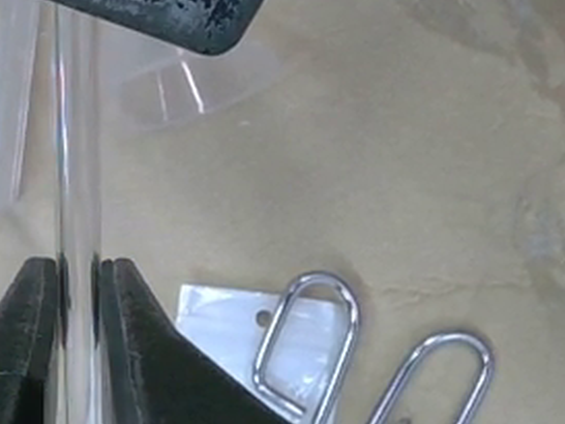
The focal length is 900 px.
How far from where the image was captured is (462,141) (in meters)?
0.32

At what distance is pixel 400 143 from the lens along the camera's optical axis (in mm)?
318

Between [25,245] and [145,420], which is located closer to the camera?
[145,420]

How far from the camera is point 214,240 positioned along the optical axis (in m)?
0.32

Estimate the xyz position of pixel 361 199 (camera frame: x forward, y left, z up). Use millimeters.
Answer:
(320, -25, 4)

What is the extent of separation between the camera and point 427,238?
0.32 metres

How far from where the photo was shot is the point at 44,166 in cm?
31.3

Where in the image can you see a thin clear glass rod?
(77, 147)

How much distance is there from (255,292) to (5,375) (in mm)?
226

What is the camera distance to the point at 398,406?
12.94 inches

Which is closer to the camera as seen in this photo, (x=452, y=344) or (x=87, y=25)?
(x=87, y=25)

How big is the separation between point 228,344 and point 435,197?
8.6 cm

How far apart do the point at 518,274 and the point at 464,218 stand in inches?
1.02

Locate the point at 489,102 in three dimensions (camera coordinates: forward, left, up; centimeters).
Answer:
(31.8, -6.6, 3.7)

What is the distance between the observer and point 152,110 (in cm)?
31.2

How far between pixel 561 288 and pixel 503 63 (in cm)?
7.8

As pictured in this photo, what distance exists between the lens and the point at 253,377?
31.4 cm

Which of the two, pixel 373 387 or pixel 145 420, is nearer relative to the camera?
pixel 145 420
